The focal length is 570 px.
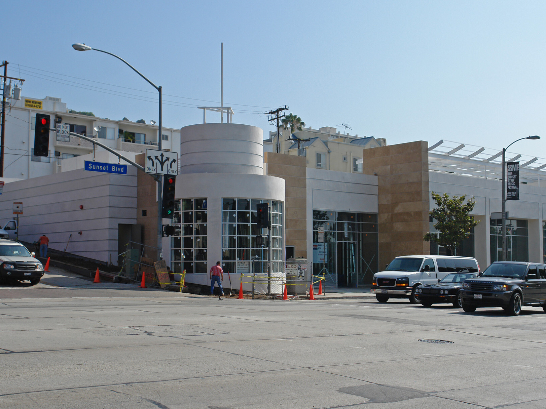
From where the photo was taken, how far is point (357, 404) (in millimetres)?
6678

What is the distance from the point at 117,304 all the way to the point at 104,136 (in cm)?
5273

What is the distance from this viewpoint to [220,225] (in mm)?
28086

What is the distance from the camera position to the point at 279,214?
30240 mm

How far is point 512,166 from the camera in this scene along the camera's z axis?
37.5 metres

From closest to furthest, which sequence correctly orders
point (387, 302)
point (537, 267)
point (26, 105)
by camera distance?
point (537, 267)
point (387, 302)
point (26, 105)

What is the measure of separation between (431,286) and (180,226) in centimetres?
1313

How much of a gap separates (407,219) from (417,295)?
15183 millimetres

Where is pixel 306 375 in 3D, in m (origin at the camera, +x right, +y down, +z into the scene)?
(0.48, 2.46, 8.21)

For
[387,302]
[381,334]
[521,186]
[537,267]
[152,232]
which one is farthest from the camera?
[521,186]

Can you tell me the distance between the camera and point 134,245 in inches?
1294

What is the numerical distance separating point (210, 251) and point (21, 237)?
1975 cm

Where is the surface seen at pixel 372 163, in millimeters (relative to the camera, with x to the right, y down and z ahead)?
(6856, -2848, 39231)

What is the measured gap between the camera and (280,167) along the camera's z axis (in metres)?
33.3

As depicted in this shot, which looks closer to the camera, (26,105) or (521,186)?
(521,186)

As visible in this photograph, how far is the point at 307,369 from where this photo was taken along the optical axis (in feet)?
28.5

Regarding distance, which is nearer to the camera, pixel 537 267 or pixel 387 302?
pixel 537 267

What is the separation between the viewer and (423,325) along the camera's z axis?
600 inches

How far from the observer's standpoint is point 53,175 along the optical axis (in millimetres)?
37778

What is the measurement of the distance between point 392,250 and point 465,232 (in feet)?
15.8

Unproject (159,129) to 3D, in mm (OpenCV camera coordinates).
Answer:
(-5583, -3700, 28467)

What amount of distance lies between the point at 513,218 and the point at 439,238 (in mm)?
14104

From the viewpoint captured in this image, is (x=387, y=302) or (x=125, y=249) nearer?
(x=387, y=302)
